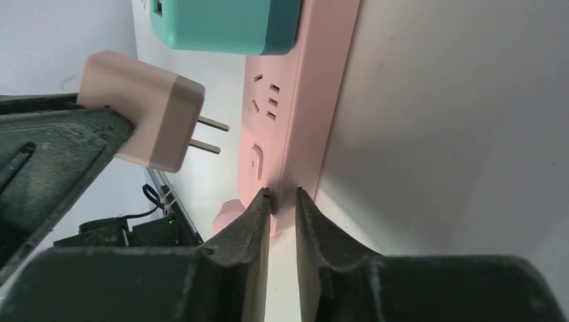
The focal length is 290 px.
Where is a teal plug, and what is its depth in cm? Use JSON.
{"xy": [247, 27], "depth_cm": 9.4}
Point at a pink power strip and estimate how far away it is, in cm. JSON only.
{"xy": [293, 80], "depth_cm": 11.4}
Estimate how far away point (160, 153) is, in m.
0.126
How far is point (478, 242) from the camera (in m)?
0.094
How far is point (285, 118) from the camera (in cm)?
12.3
